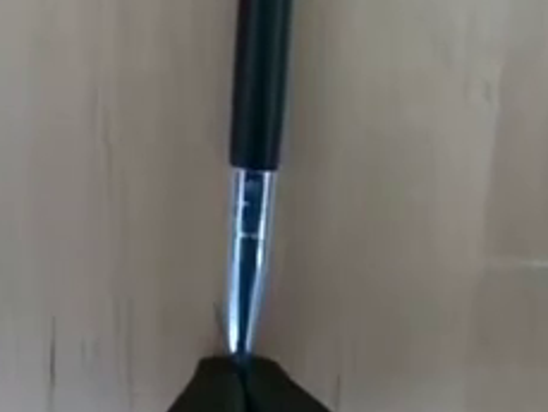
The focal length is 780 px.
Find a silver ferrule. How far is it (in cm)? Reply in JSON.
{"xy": [252, 183], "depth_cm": 7.9}
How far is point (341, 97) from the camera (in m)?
0.077
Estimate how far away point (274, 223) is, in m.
0.081
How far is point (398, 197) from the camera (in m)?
0.080
